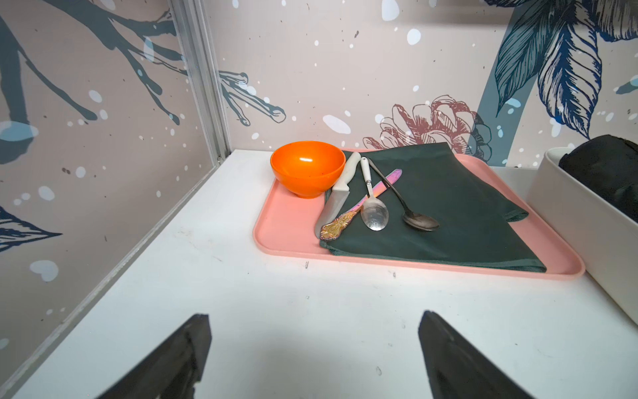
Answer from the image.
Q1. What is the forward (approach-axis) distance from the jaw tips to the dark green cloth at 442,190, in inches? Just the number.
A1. 10.2

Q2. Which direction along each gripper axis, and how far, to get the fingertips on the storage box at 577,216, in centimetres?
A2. right by 29.9, then down by 4.8, then forward by 15.4

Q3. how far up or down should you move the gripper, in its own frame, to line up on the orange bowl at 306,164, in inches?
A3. down by 1.4

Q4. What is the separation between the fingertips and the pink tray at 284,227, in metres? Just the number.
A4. 0.210

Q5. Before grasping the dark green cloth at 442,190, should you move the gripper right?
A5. yep

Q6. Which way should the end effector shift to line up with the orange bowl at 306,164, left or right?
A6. left

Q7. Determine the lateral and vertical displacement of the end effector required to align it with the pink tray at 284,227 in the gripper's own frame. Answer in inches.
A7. left by 1.6, then down by 3.3

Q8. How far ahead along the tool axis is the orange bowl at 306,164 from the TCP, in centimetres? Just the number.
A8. 28.5

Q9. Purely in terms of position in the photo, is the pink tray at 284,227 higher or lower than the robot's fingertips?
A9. higher

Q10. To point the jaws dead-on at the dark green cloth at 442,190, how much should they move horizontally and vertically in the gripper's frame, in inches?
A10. right by 8.0, then down by 2.6

